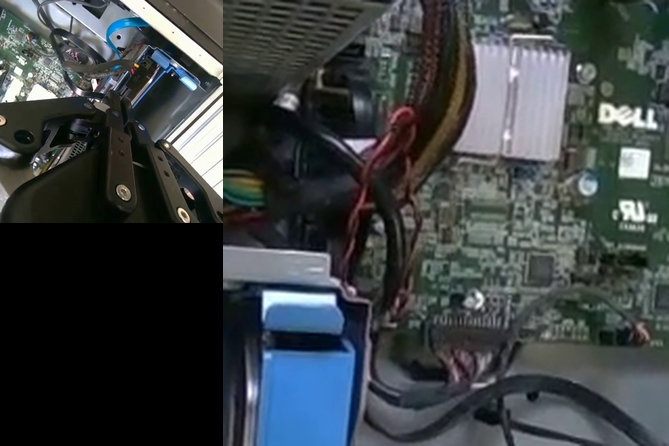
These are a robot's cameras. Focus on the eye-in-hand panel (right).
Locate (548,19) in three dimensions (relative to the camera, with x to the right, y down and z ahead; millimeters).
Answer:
(37, -76, 340)

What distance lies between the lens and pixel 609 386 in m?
0.370

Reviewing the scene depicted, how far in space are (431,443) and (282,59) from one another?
7.07 inches

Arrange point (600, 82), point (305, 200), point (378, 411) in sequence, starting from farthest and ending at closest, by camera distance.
point (600, 82) → point (378, 411) → point (305, 200)

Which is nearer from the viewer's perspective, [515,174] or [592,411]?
[515,174]

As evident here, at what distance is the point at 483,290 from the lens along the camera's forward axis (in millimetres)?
333

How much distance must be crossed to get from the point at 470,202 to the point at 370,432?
99 millimetres

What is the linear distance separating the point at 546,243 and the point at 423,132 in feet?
0.332

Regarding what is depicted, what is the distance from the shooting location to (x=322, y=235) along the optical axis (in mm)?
260

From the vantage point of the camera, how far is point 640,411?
0.376 metres

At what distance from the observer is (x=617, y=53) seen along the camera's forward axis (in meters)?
0.352

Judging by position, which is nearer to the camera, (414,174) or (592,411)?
(414,174)

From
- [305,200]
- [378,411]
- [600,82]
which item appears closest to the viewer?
[305,200]

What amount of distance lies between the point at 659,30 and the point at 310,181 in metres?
0.171

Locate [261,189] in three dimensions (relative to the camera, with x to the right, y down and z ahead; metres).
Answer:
(-0.055, -0.010, 0.246)

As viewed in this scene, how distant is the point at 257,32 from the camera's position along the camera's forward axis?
0.198 meters

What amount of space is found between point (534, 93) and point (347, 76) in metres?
0.074

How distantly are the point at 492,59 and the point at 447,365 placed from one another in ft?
0.379

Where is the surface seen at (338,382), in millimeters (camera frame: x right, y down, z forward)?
(-22, 34, 174)

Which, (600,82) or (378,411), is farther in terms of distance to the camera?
(600,82)

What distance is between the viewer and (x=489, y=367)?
0.331 metres

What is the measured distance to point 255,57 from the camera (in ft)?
0.736

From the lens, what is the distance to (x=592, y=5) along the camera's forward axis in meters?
0.348
